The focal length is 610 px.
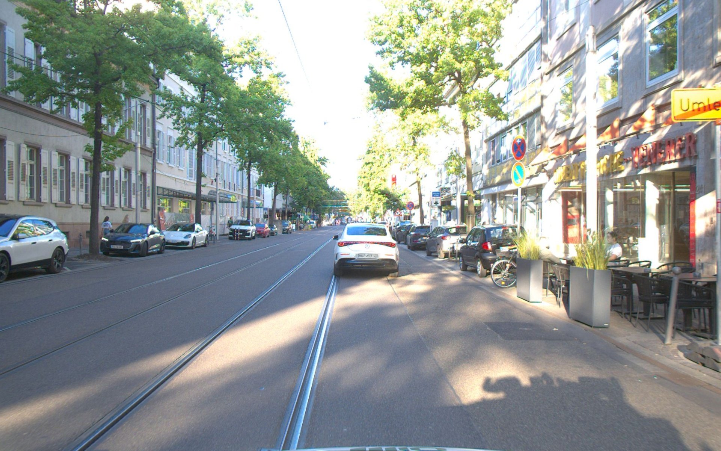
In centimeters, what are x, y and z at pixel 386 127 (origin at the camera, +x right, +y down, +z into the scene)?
(131, -586, 3945)

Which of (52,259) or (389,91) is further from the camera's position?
(389,91)

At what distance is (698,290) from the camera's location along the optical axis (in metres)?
8.20

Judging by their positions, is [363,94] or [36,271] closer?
[36,271]

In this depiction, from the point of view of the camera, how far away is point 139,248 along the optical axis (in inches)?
1053

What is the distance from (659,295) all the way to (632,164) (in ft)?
36.7

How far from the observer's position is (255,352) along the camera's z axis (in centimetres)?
702

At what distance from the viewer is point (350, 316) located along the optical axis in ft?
32.0

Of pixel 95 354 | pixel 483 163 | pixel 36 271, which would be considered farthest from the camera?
pixel 483 163

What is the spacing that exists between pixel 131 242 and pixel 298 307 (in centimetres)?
1830

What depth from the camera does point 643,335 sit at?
824 cm

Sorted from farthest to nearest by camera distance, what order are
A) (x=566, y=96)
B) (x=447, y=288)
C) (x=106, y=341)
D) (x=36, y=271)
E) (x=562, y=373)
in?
(x=566, y=96)
(x=36, y=271)
(x=447, y=288)
(x=106, y=341)
(x=562, y=373)

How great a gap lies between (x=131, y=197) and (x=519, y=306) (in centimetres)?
3362

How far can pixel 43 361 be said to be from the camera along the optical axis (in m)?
6.50

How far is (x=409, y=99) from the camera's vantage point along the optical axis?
2357 centimetres

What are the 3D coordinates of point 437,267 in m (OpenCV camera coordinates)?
(2.56, 1.55, 21.89)

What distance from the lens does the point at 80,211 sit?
32072mm

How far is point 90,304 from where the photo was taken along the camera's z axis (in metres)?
10.9

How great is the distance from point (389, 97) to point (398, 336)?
1687cm

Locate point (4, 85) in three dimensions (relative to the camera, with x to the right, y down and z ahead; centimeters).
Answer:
(-1504, -542, 2522)

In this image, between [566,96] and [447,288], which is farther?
[566,96]

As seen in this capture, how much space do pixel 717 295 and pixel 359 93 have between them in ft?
109

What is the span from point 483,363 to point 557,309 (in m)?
4.79
